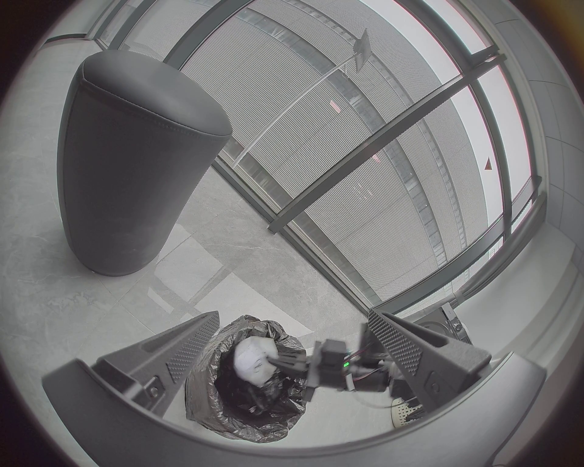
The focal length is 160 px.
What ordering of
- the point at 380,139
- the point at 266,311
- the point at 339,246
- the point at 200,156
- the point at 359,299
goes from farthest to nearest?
the point at 359,299, the point at 339,246, the point at 380,139, the point at 266,311, the point at 200,156

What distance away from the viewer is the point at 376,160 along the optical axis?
869 millimetres

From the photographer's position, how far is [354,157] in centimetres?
81.0

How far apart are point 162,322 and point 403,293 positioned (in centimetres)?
187.3

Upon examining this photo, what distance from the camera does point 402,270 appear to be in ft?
4.091

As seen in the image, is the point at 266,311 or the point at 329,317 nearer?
the point at 266,311

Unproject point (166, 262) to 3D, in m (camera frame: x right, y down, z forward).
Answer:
(-0.408, 0.095, 0.426)

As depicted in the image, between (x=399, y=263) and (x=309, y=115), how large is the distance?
53.19 inches

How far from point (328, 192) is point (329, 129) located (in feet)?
1.305

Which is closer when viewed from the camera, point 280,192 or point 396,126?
point 396,126

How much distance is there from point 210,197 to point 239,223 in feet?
0.718

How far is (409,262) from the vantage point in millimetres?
1198

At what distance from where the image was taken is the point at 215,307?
47.5 cm

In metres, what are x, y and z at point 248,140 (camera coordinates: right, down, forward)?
(-0.287, -0.611, 0.928)

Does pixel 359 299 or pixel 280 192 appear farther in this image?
pixel 359 299

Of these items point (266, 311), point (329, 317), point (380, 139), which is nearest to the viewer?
point (266, 311)

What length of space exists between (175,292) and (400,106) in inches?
56.73

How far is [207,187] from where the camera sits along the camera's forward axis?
81.0 cm

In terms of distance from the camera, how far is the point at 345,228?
3.675ft

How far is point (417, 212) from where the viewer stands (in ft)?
3.233

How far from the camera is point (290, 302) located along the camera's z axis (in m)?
0.775

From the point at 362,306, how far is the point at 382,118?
1.592 meters

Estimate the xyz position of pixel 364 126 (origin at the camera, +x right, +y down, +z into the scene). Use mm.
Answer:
(441, -649, 791)
